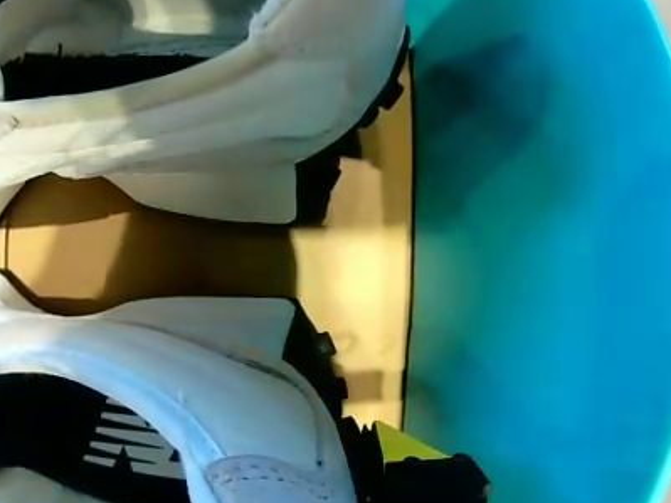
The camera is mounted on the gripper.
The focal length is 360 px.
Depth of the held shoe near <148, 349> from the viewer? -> Along the camera's viewing axis, the held shoe near <148, 349> is 7.6 cm out.
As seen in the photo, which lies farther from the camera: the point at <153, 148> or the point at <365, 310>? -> Of the point at <153, 148> and the point at <365, 310>, the one sitting further away is the point at <365, 310>.
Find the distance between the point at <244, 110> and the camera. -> The point at <244, 110> sits 7.4 cm from the camera.
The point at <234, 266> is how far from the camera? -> Looking through the camera, the point at <234, 266> is about 15.2 cm away.
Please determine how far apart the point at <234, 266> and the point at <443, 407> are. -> The direct distance between the point at <234, 266> and the point at <443, 407> works out to 10.8 cm.
